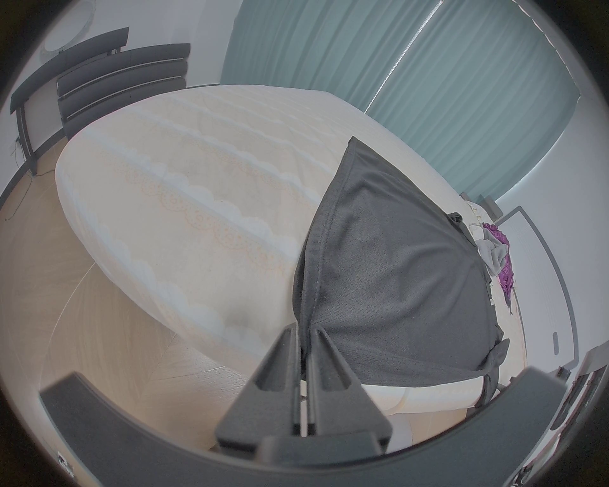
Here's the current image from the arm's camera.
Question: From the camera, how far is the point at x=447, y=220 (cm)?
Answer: 36.1 cm

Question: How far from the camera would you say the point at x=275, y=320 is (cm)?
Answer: 10.2 cm

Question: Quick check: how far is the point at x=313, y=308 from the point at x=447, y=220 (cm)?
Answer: 47.8 cm

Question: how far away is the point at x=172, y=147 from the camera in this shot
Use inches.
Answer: 5.3 in

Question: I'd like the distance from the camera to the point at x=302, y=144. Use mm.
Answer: 241 mm

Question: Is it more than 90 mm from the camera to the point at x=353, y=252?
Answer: yes

